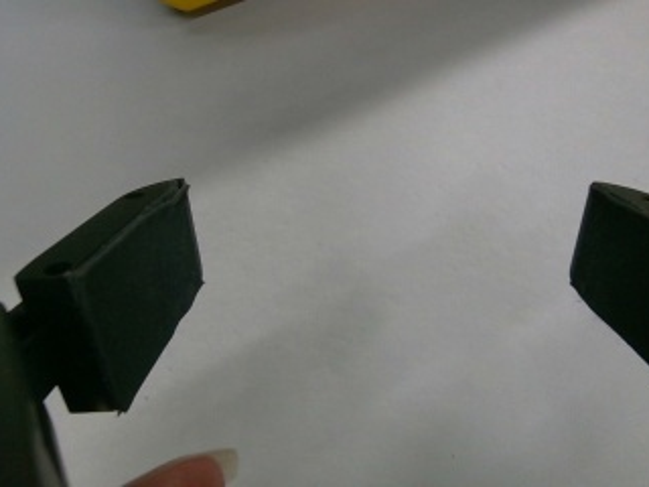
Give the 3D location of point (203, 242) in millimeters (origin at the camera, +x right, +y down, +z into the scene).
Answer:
(-42, 0, 160)

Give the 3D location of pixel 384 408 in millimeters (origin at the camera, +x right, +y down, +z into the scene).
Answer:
(18, 50, 133)

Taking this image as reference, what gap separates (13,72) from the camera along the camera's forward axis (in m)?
0.199

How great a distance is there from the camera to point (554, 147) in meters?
0.167

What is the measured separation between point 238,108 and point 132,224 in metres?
0.120

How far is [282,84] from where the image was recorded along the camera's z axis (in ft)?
0.619

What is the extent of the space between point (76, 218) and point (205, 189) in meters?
0.047

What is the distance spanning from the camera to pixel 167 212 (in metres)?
0.086

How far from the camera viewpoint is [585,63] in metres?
0.184

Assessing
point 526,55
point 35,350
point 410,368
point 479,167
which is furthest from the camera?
point 526,55

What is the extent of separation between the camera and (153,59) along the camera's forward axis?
199 mm

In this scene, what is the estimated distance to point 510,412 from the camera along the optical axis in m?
0.130

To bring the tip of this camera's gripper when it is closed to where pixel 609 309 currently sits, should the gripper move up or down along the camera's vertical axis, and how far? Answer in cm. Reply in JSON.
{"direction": "down", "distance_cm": 1.8}

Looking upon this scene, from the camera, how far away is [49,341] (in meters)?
0.068

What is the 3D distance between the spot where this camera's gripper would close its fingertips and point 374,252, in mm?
48

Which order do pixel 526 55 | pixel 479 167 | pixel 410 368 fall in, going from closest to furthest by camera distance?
1. pixel 410 368
2. pixel 479 167
3. pixel 526 55

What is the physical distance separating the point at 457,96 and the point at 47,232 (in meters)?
0.166

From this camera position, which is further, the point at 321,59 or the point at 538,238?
the point at 321,59

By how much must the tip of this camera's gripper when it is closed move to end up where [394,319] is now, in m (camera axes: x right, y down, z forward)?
(0.009, 0.030, 0.037)

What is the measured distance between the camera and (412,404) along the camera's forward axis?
0.436ft

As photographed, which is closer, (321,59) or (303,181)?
(303,181)

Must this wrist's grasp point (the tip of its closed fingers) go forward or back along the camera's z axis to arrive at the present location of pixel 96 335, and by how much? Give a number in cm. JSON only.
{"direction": "back", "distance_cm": 3.9}

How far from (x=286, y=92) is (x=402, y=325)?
0.109 meters

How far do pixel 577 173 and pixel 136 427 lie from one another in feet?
0.576

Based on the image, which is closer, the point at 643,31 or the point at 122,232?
the point at 122,232

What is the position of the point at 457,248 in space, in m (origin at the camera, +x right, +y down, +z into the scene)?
(0.047, 0.002, 0.153)

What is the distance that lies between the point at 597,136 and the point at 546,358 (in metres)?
0.095
